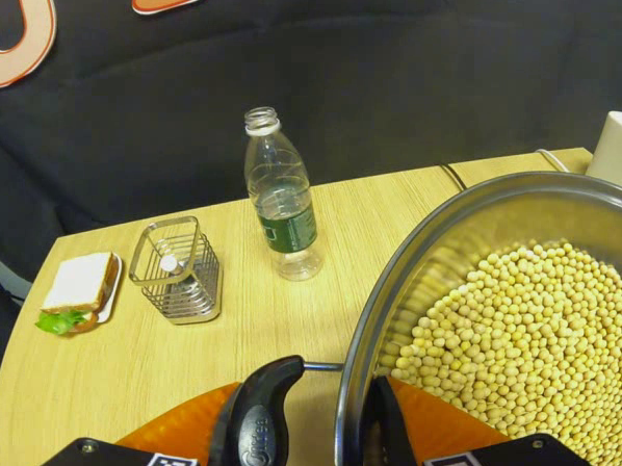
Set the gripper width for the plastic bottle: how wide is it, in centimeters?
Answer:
approximately 5.3cm
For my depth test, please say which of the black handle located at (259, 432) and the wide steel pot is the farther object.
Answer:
the wide steel pot
